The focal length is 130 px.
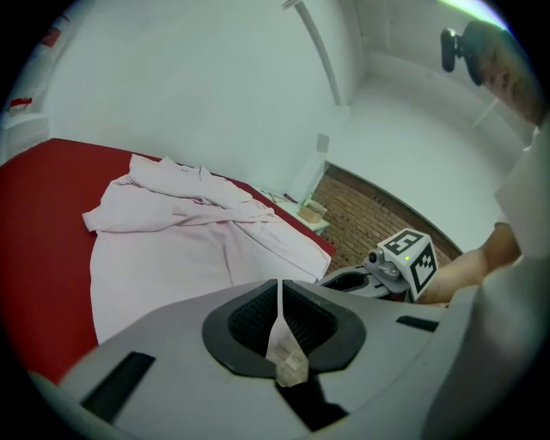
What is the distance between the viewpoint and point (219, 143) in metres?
0.67

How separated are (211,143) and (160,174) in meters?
0.43

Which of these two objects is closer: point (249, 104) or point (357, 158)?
point (249, 104)

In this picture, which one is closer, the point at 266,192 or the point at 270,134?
the point at 270,134

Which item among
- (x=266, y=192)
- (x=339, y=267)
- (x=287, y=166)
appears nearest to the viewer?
(x=266, y=192)

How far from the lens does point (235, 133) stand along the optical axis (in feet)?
2.30

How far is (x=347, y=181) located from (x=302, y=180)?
0.57 metres

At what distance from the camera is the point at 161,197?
0.24 metres

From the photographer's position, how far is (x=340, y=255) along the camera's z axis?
151.5 centimetres

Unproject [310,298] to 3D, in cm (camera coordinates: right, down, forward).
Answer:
(2.0, 5.1, 7.2)

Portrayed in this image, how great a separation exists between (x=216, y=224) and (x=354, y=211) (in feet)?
5.24

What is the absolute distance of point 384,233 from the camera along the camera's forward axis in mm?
1271

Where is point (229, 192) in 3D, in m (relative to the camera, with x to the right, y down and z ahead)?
(-0.212, -0.108, 0.530)

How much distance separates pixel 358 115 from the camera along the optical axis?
1.26 metres

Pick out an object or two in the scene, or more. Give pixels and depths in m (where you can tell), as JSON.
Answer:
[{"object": "hem", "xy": [279, 302]}, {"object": "shirt", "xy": [173, 250], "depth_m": 0.158}]

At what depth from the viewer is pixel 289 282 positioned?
0.10 metres

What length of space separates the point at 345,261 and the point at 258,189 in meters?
1.35

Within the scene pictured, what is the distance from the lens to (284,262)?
299 mm
